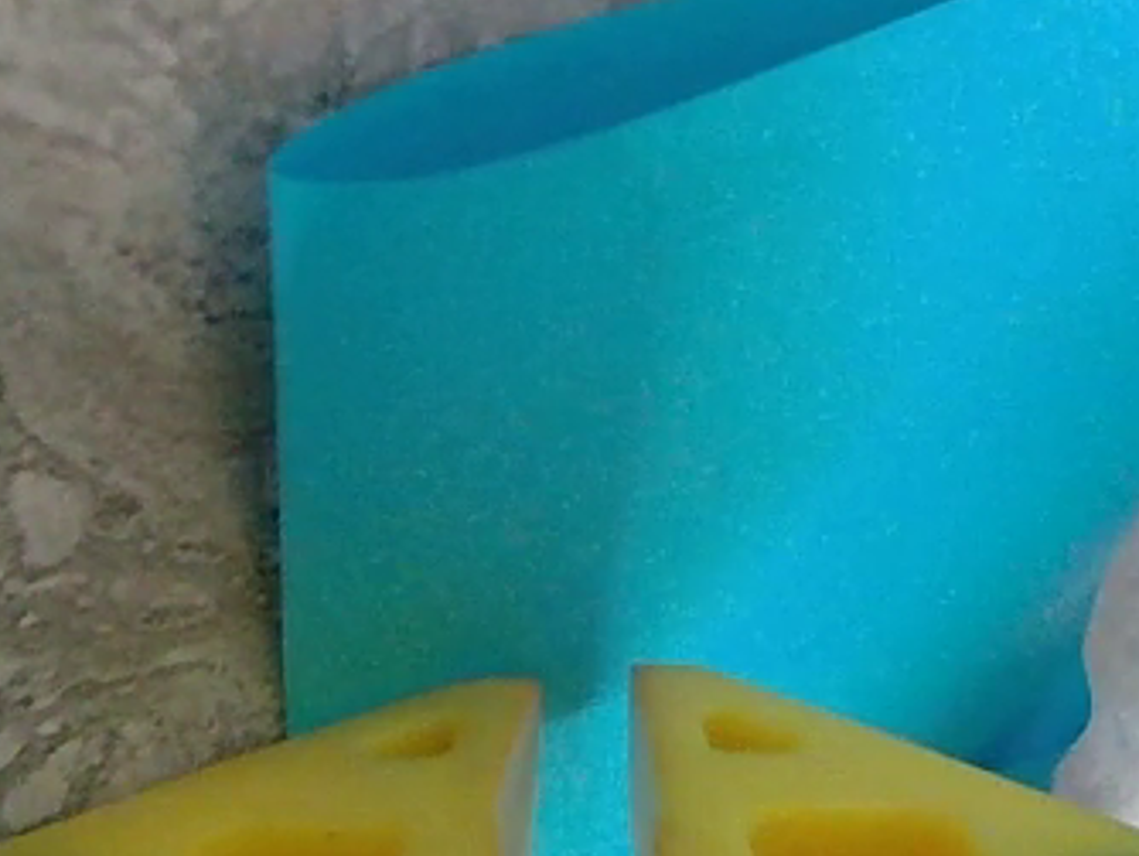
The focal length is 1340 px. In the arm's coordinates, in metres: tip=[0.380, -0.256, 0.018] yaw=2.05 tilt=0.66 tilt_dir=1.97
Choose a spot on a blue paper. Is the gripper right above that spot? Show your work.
Blue paper: at (731, 322)
Spot straight below the gripper: (553, 726)
Error right in the picture: about 0.014 m
Error up in the picture: about 0.029 m
Picture right, in the arm's axes = (cos(yaw), sin(yaw)) = (cos(2.05), sin(2.05)) = (-0.461, 0.887)
Picture up, in the arm's axes = (-sin(yaw), cos(yaw)) = (-0.887, -0.461)
Move = error right * picture right + error up * picture up = 0.014 * (-0.461, 0.887) + 0.029 * (-0.887, -0.461) = (-0.032, -0.001) m
Goal = tip + move = (0.380, -0.256) + (-0.032, -0.001) = (0.348, -0.257) m
Length of the move = sqrt((-0.032)^2 + (-0.001)^2) = 0.032 m
Lined up (within 0.02 m)? 0.032 >= 0.02, so no
